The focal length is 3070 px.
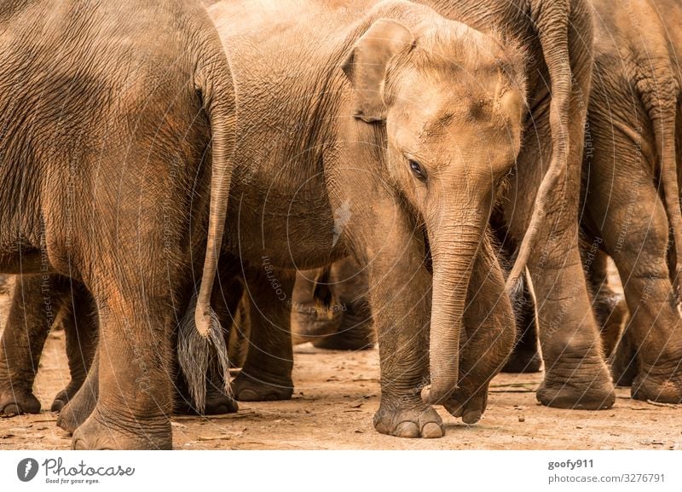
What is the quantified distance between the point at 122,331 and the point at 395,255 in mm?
2165

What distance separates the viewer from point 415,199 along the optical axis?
13.2m

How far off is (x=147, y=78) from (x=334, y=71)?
2.70 metres

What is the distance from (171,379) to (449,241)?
1290 millimetres

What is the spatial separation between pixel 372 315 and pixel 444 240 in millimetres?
1283

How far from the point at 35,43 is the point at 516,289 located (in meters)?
4.50

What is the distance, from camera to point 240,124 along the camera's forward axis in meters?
14.6

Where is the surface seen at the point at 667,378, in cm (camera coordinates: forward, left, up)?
(1603, -170, -69)

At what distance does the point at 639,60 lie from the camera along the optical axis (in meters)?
16.5

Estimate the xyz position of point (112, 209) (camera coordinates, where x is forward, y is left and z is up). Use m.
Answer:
(11.73, 0.88, 0.14)

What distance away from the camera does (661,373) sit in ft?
52.7

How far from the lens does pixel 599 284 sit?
18.5m

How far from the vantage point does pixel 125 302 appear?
38.7ft

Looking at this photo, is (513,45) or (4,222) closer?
(4,222)

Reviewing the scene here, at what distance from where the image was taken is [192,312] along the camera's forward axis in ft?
42.7

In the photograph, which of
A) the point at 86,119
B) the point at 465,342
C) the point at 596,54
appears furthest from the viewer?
the point at 596,54

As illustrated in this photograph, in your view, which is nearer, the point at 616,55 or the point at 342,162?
the point at 342,162

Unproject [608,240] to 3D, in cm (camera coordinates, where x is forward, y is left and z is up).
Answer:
(1647, -143, 3)

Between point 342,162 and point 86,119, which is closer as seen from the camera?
point 86,119

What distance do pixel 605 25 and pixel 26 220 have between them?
5.38 meters

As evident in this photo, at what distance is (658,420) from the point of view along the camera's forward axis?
48.6ft

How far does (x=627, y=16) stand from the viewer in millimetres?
16594

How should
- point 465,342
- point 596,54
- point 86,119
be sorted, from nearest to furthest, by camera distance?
1. point 86,119
2. point 465,342
3. point 596,54
